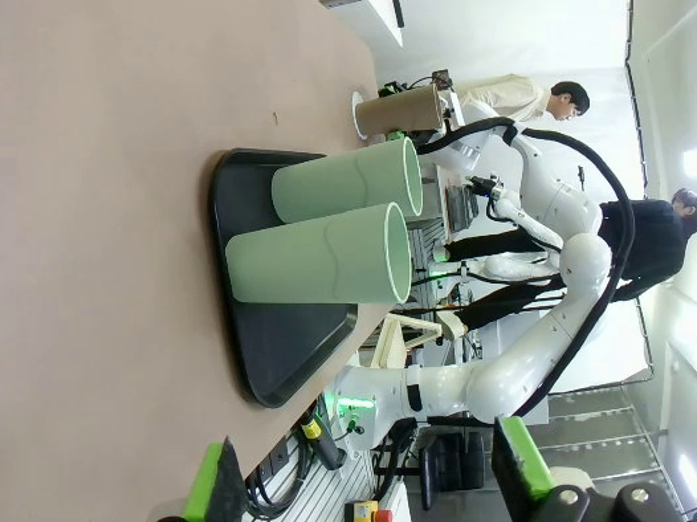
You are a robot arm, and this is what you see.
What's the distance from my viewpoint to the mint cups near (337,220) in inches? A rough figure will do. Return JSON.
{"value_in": 15}

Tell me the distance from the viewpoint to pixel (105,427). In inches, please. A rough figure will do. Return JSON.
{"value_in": 10}

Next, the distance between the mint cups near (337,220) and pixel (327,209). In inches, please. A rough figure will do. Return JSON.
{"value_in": 4}

